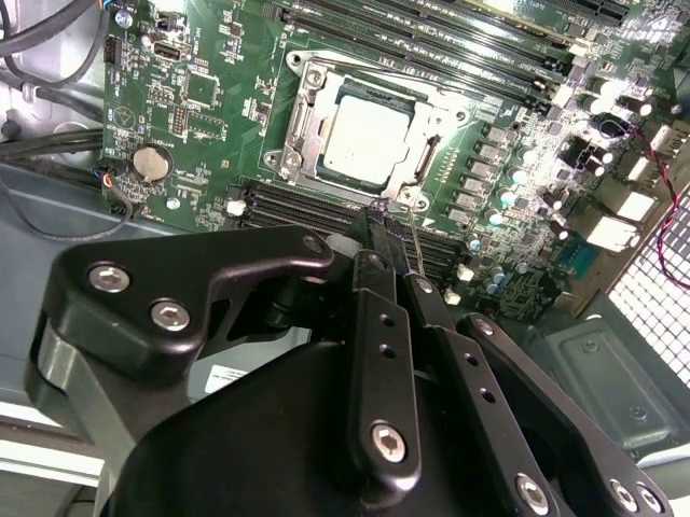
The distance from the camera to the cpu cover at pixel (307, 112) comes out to 23.0 centimeters.
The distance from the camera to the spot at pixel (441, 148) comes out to 24.4 centimeters.
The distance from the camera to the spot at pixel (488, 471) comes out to 6.9 centimeters.
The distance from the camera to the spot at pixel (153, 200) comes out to 26.4 centimeters.
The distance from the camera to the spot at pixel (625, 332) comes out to 22.9 centimeters.
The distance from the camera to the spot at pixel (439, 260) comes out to 27.8 centimeters.
